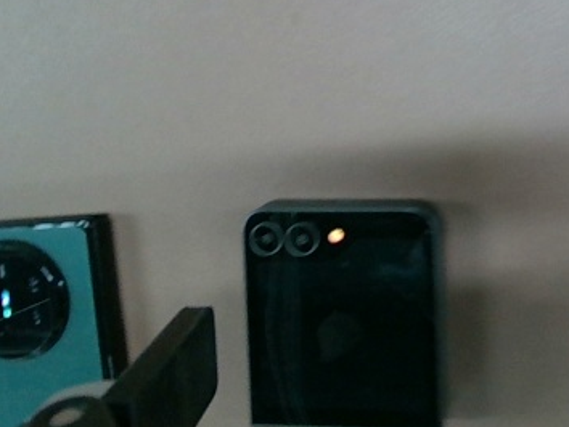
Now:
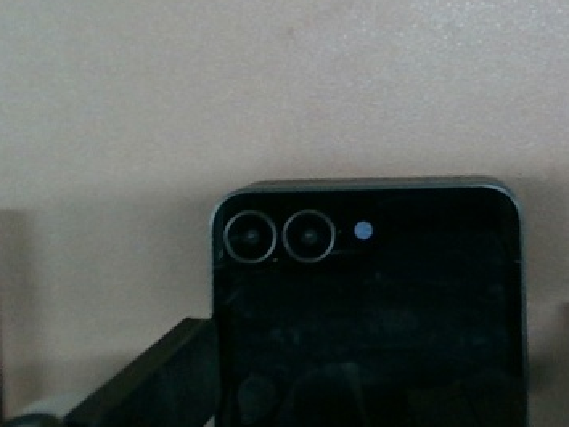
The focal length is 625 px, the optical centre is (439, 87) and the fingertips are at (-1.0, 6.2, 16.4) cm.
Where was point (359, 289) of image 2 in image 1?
[336, 271]
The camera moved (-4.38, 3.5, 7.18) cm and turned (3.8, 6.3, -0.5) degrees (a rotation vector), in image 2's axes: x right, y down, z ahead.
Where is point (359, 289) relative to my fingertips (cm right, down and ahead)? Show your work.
Match in image 1: (336, 271)
Lens distortion: small
Without the rotation = (336, 271) rotated by (-3.8, -6.3, 0.5) degrees = (259, 321)
Disparity in x = 259 - 359 = -100 px
Pixels from centre = 259 - 439 = -180 px
Depth = (focal length · move right - pixels from centre · move ahead) / disparity = (625 · (-4.38) - (-180) · 7.18) / (-100) = (-2737.5 - (-1292.4)) / (-100) = -1445.1 / (-100) = 14.5 cm
Right of the camera = (x - centre x) · depth / focal length = (359 - 439) · 14.5 / 625 = -1.9 cm
Down from the camera = (y - centre y) · depth / focal length = (289 - 87) · 14.5 / 625 = 4.7 cm
Offset = (right, down, depth) - fingertips = (-1.9, 4.7, 14.5) - (-1.0, 6.2, 16.4) = (-0.9, -1.5, -1.9) cm
Is that point where the fingertips would close? maybe
